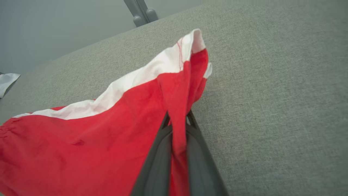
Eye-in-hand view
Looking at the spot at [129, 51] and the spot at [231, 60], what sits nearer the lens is the spot at [231, 60].
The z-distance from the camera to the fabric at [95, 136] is 0.164 meters.
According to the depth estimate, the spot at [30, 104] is 0.263 meters from the camera.
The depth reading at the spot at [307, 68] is 0.144 meters.
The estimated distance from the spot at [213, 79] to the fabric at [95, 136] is 0.162 meters.
